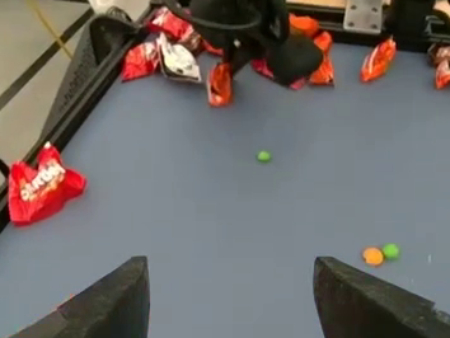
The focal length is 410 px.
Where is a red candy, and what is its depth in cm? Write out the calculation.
Pixel: (43, 187)
Edges: (9, 203), (68, 168)
Span in the image = √((68 − 9)² + (203 − 168)²) = 69 px
Physical span ≈ 6.5 cm
Depth = focal length × physical span ÷ span in the image = 410 × 6.5 ÷ 69 = 38.6 cm
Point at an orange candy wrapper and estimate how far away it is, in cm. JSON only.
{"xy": [379, 59], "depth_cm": 52.5}
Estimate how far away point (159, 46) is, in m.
0.544
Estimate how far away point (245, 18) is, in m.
0.423
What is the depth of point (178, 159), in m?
0.450
